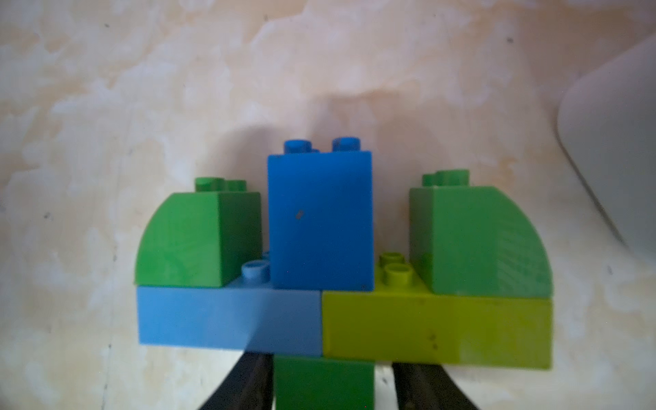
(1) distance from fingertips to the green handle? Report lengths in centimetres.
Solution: 2.6
